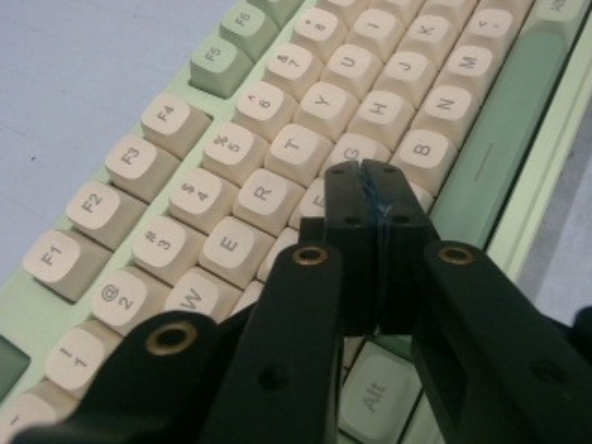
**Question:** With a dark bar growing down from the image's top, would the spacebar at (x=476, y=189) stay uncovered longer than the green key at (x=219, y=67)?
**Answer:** Yes

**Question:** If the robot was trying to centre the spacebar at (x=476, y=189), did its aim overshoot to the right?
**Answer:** No

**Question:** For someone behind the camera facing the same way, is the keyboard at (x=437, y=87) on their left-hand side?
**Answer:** No

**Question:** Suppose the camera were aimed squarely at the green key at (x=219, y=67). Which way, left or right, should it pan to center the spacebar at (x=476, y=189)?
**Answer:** Right

